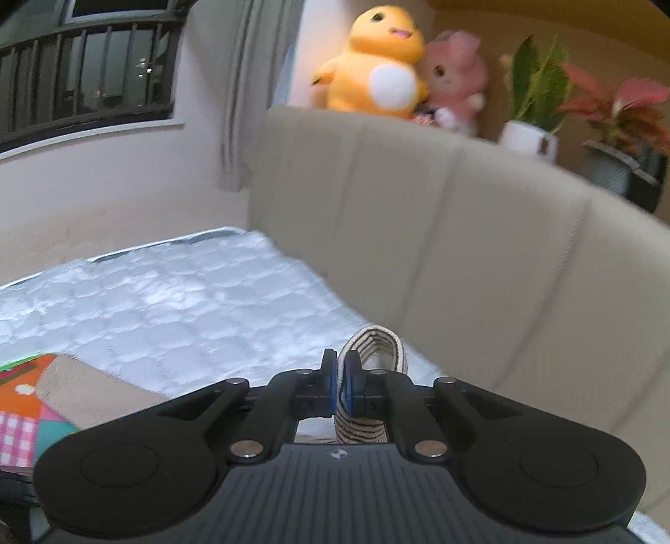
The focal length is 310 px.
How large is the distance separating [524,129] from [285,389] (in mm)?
679

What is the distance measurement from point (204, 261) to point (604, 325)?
664 millimetres

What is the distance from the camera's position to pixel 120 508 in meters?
0.032

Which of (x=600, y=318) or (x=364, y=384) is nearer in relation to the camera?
(x=364, y=384)

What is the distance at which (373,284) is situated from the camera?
19.72 inches

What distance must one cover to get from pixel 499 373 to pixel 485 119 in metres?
0.713

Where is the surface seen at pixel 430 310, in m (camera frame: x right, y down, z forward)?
(0.122, 0.035, 0.432)

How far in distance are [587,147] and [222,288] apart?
2.169 feet

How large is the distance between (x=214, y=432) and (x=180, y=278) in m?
0.530

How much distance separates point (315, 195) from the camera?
0.568 metres

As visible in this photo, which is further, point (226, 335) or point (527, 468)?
point (226, 335)

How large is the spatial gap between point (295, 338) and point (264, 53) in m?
1.250

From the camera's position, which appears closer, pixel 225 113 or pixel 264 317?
pixel 264 317

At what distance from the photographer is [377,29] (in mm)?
559

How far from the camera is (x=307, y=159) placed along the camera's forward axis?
56.9 centimetres

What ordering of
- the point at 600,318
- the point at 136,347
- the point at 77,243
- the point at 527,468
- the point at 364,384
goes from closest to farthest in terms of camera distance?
the point at 527,468, the point at 364,384, the point at 600,318, the point at 136,347, the point at 77,243

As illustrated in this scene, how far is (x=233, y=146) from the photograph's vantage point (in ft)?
4.048

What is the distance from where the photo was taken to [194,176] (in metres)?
1.258

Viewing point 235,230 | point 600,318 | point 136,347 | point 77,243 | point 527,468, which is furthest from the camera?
point 77,243

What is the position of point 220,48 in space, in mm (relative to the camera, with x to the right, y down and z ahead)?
(-539, -1032, 993)

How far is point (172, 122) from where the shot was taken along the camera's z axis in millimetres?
1065

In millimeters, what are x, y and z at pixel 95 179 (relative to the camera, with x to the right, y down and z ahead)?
(-1046, -447, 950)

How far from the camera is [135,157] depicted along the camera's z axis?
40.81 inches
